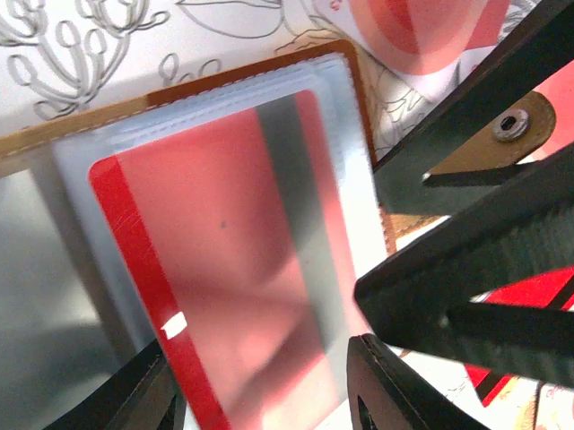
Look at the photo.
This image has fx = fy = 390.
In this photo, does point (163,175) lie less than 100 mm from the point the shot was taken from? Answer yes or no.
yes
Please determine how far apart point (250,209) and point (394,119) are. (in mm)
Approximately 61 mm.
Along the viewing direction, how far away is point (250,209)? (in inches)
It's roughly 3.3 in from the lens.
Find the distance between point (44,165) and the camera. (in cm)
About 7.6 cm from the camera.
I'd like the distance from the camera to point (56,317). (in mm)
82 mm, roughly.
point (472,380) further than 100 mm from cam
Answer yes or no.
yes
